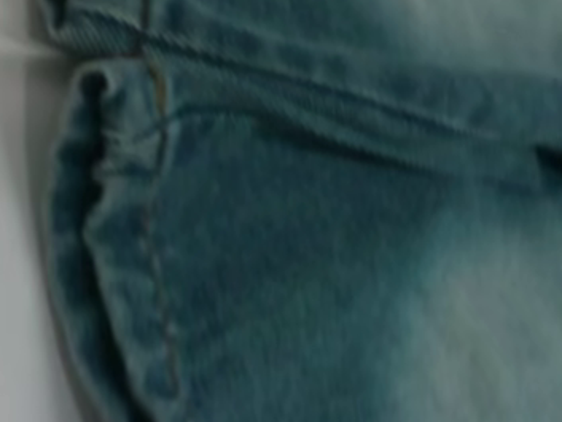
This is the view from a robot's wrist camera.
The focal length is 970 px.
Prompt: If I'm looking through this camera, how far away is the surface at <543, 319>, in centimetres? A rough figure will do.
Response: approximately 28 cm

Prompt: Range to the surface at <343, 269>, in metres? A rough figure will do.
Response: approximately 0.22 m

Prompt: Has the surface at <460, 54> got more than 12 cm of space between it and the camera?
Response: yep

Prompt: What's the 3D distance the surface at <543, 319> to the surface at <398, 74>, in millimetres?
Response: approximately 100 mm

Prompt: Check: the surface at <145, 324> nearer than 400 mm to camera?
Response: yep

